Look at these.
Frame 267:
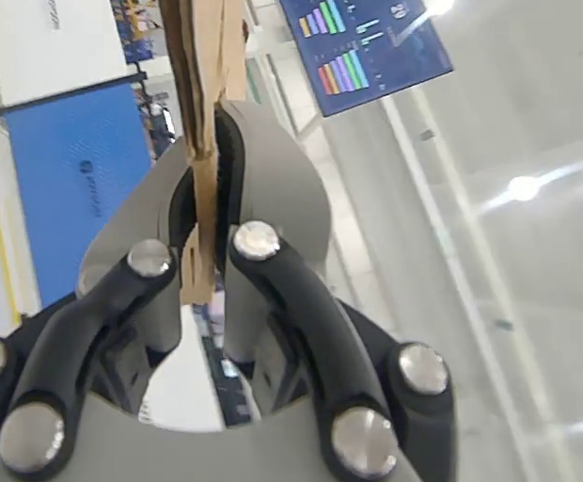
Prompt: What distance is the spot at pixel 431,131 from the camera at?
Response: approximately 15.3 feet

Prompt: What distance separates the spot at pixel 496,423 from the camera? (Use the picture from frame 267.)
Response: approximately 15.9 feet

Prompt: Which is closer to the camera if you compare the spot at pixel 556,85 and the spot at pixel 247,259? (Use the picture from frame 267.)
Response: the spot at pixel 247,259

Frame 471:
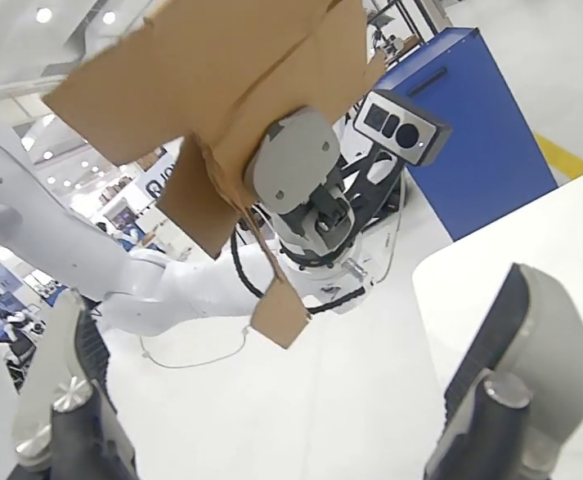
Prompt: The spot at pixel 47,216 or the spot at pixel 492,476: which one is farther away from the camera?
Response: the spot at pixel 47,216

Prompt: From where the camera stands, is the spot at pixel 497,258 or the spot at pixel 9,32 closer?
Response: the spot at pixel 497,258

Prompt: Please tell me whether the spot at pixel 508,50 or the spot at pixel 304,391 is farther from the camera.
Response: the spot at pixel 508,50

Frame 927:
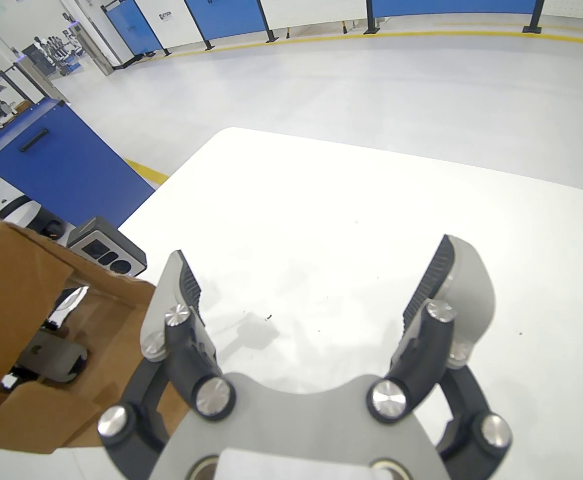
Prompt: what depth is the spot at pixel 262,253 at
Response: approximately 1.4 feet

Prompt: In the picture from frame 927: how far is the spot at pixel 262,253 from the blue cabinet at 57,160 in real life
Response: approximately 4.1 feet

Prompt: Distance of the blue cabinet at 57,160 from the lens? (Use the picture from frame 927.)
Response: approximately 3.4 feet

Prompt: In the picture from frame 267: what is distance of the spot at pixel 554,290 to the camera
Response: approximately 14.2 feet

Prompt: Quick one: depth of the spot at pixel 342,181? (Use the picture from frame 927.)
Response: approximately 1.5 feet

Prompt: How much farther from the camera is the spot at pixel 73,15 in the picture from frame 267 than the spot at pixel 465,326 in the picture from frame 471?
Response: 8.6 feet

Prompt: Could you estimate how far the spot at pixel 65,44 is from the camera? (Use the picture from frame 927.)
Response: approximately 14.6 feet

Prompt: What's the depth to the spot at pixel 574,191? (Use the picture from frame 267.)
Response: approximately 12.7 feet

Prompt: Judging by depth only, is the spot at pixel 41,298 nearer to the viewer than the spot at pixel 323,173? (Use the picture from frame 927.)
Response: yes

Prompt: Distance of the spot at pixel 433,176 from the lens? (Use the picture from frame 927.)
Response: approximately 1.4 feet

